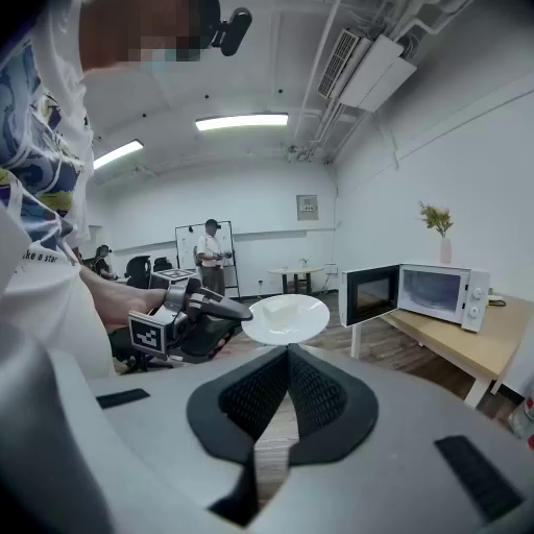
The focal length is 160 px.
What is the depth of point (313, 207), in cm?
314.4
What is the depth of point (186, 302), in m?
0.220
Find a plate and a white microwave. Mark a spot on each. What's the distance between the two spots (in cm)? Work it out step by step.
Plate: pixel (286, 317), depth ≈ 25.9 cm
White microwave: pixel (433, 292), depth ≈ 71.5 cm
Offset in the image plane ≈ 83.6 cm
Depth offset = 71.5 − 25.9 = 45.6 cm
Distance = √(offset in the image plane² + depth offset²) = √(83.6² + 45.6²) = 95.2 cm
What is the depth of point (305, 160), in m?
2.961
